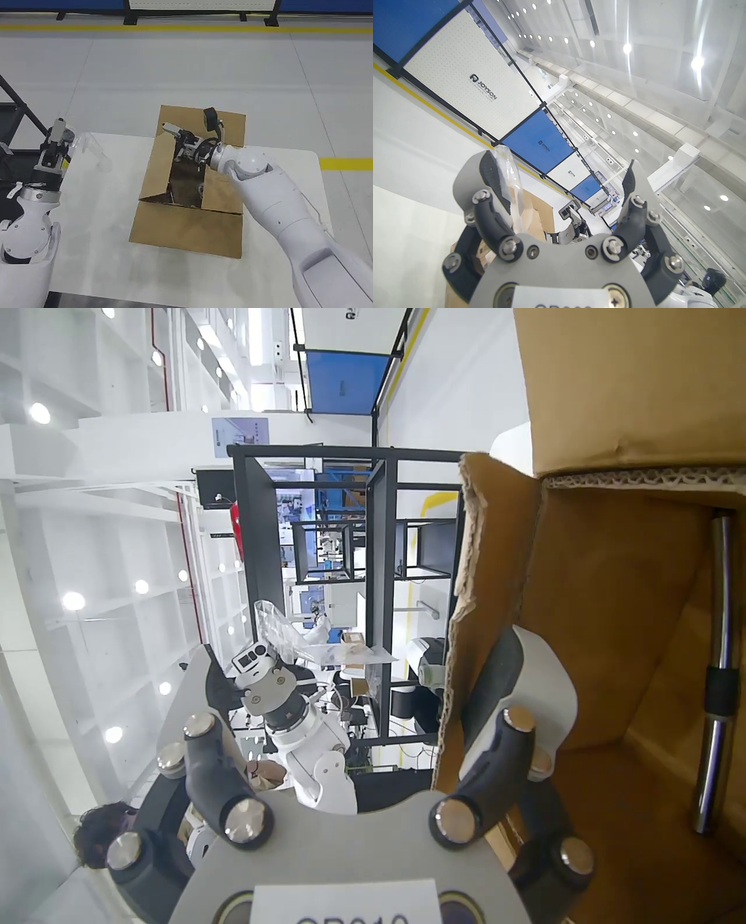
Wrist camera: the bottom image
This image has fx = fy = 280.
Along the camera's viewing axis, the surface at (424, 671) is 40.6 inches out.
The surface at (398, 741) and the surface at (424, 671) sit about 10.2 inches from each other.
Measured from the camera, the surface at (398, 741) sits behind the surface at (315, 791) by 19.0 inches.
